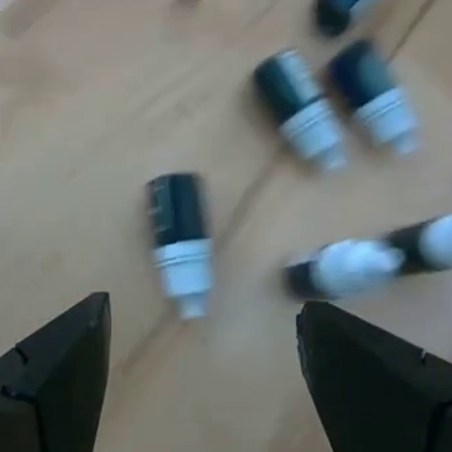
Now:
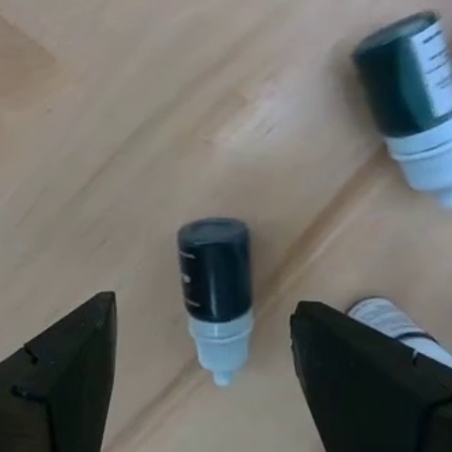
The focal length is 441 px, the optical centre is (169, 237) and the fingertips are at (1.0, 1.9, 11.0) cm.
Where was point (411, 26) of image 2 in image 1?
[283, 52]
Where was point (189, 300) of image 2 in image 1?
[161, 225]
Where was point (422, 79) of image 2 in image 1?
[291, 79]
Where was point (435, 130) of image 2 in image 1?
[305, 111]
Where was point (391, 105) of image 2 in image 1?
[277, 100]
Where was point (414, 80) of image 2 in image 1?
[286, 80]
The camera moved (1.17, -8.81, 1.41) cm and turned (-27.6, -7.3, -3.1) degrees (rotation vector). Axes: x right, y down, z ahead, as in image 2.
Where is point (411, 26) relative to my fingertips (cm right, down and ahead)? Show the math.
Same point in image 1: (283, 52)
Lens distortion: small
Without the rotation = (283, 52) rotated by (27.6, 7.3, 3.1) degrees = (438, -307)
Shift in y = -307 - 26 = -333 px
Pixels from centre = -307 - 237 = -544 px
Depth = (focal length × move down - pixels from centre × move ahead) / shift = (441 × (-8.81) - (-544) × 1.41) / (-333) = (-3885.21 - (-767.04)) / (-333) = -3118.17 / (-333) = 9.4 cm
Right of the camera = (x - centre x) × depth / focal length = (411 - 169) × 9.4 / 441 = 5.2 cm
Down from the camera = (y - centre y) × depth / focal length = (26 - 237) × 9.4 / 441 = -4.5 cm
Offset = (right, down, depth) - fingertips = (5.2, -4.5, 9.4) - (1.0, 1.9, 11.0) = (4.2, -6.4, -1.6) cm
Between the fingers? no
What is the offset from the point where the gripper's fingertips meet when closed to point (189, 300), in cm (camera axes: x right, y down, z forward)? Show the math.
Same point in image 1: (161, 225)
Lens distortion: small
Without the rotation = (161, 225) rotated by (27.6, 7.3, 3.1) degrees = (229, -9)
Shift in y = -9 - 300 = -309 px
Pixels from centre = -9 - 237 = -246 px
Depth = (focal length × move down - pixels from centre × move ahead) / shift = (441 × (-8.81) - (-246) × 1.41) / (-309) = (-3885.21 - (-346.86)) / (-309) = -3538.35 / (-309) = 11.5 cm
Right of the camera = (x - centre x) × depth / focal length = (189 - 169) × 11.5 / 441 = 0.5 cm
Down from the camera = (y - centre y) × depth / focal length = (300 - 237) × 11.5 / 441 = 1.6 cm
Offset = (right, down, depth) - fingertips = (0.5, 1.6, 11.5) - (1.0, 1.9, 11.0) = (-0.5, -0.3, 0.5) cm
Between the fingers? maybe
